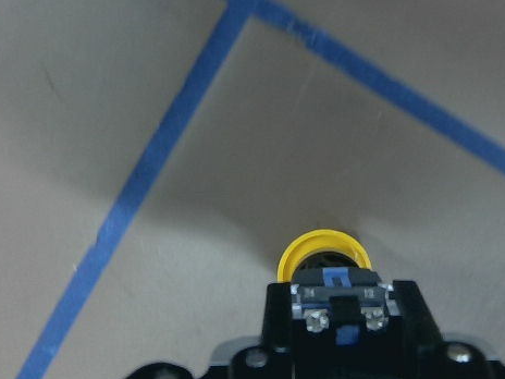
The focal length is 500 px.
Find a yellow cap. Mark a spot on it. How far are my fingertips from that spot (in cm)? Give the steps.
Where the fingertips would meet: at (341, 312), depth ~ 16.0 cm
Yellow cap: at (319, 241), depth ~ 21.3 cm
Forward = object depth - fingertip depth = 21.3 - 16.0 = 5.3 cm
Right of the fingertips ~ -0.5 cm
Down from the fingertips ~ -1.1 cm
Distance = sqrt(forward**2 + right**2 + down**2) = sqrt(5.3**2 + (-0.5)**2 + (-1.1)**2) = 5.4 cm
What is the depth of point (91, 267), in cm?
22.6
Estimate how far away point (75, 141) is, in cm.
22.1
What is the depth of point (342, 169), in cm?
23.2
